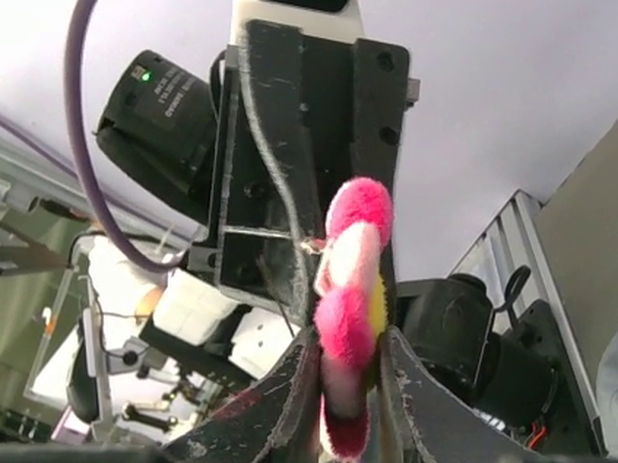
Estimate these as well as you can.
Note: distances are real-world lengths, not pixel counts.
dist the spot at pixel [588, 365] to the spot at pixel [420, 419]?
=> ~15.7 inches
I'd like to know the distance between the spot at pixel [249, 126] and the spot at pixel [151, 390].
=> Close to 114.4 inches.
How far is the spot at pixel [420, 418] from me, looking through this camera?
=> 3.4 inches, roughly.
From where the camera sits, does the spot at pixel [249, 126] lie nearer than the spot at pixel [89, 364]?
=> yes
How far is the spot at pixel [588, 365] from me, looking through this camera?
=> It's 16.6 inches away.
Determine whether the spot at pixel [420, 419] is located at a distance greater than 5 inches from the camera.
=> no
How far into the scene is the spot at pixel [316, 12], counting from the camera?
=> It's 9.4 inches away.
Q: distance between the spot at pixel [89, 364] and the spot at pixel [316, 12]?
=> It's about 22.3 inches.
